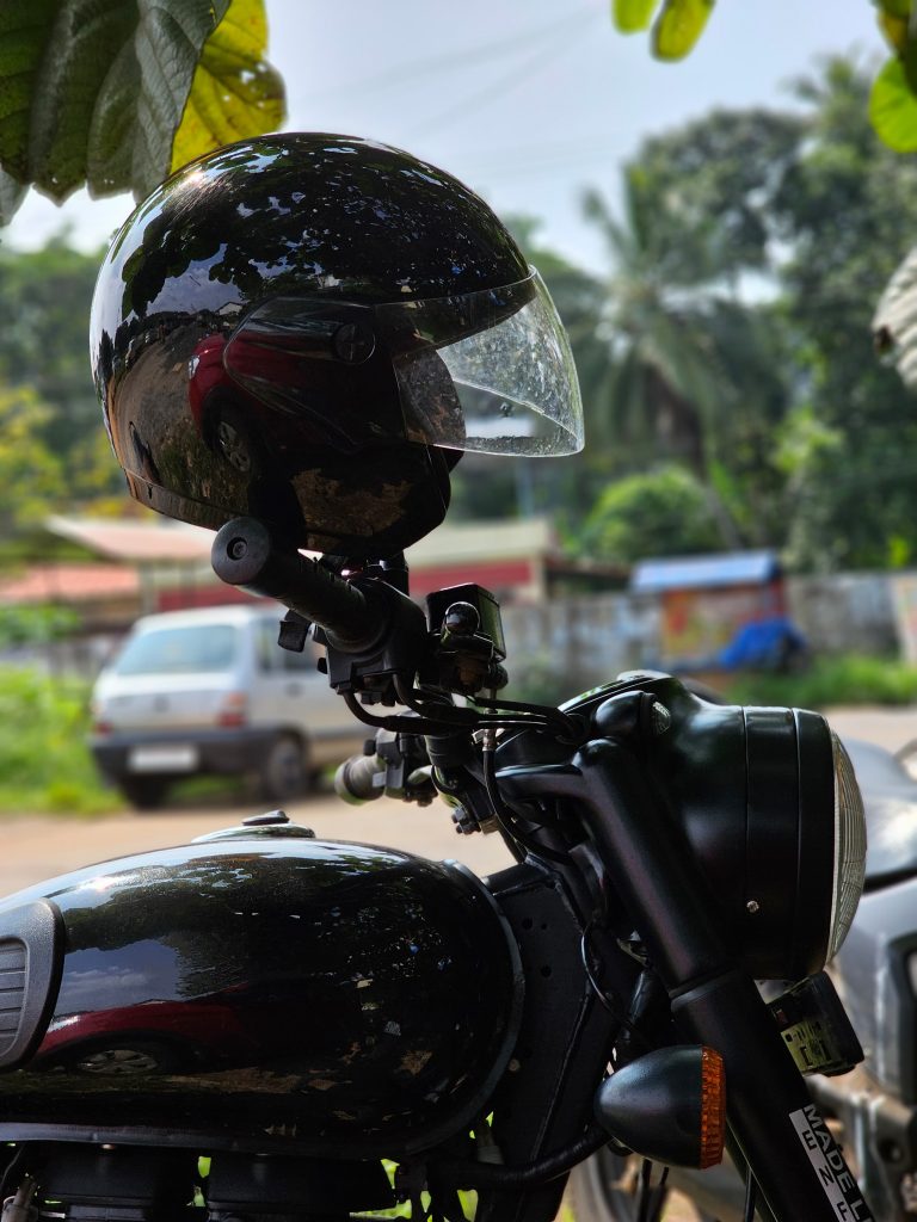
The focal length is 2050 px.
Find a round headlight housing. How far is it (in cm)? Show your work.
Position in the image: (765, 824)
Edges: (675, 679), (824, 963)
Size in the image = √((824 - 675)² + (963 - 679)²) = 321 px
Real size ≈ 22.7 cm
Distance from the camera = focal length · real size / size in the image = 2050 · 22.7 / 321 = 145.0 cm
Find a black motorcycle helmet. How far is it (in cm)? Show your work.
Position in the image: (321, 343)
Edges: (94, 323), (571, 364)
Size in the image = √((571 - 94)² + (364 - 323)²) = 479 px
Real size ≈ 34.4 cm
Distance from the camera = focal length · real size / size in the image = 2050 · 34.4 / 479 = 147.2 cm
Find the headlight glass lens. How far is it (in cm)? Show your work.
Position in the image: (845, 847)
Edges: (830, 957), (835, 734)
Size in the image = √((835 - 830)² + (957 - 734)²) = 223 px
Real size ≈ 16.1 cm
Distance from the camera = focal length · real size / size in the image = 2050 · 16.1 / 223 = 148.0 cm
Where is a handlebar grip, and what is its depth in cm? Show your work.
Position in the image: (294, 582)
Edges: (216, 535), (377, 635)
Size in the image = √((377 - 216)² + (635 - 535)²) = 190 px
Real size ≈ 12.7 cm
Distance from the camera = focal length · real size / size in the image = 2050 · 12.7 / 190 = 137.0 cm
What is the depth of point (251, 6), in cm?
185.2
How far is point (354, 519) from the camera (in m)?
1.502
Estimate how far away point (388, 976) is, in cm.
141.6
